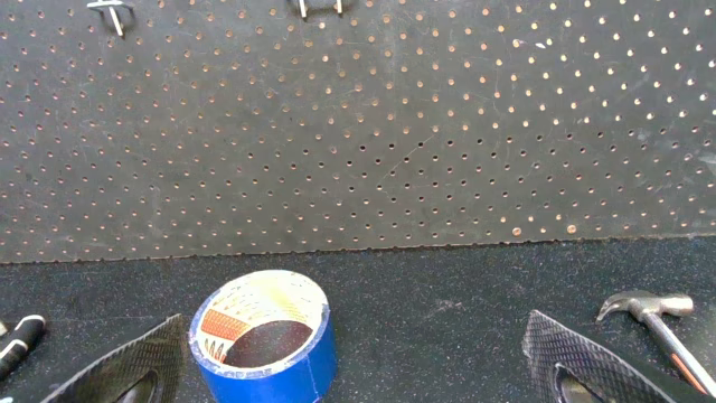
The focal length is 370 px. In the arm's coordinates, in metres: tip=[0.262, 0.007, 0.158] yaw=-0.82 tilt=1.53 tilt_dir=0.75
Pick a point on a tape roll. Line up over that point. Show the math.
Tape roll: pixel (265, 334)
Spot straight below the gripper: below the image
Gap right in the image ~ -0.090 m
Gap up in the image ~ 0.134 m
Image right, in the arm's axes = (cos(yaw), sin(yaw)) = (cos(-0.82), sin(-0.82)) = (0.682, -0.731)
Image up, in the arm's axes = (-sin(yaw), cos(yaw)) = (0.731, 0.682)
Move = gap right * image right + gap up * image up = -0.090 * (0.682, -0.731) + 0.134 * (0.731, 0.682) = (0.037, 0.157) m
New position = tip + move = (0.262, 0.007) + (0.037, 0.157) = (0.299, 0.164) m
Distance to move = sqrt(0.037**2 + 0.157**2) = 0.161 m
Lined up before moving (within 0.02 m)? 0.161 >= 0.02, so no
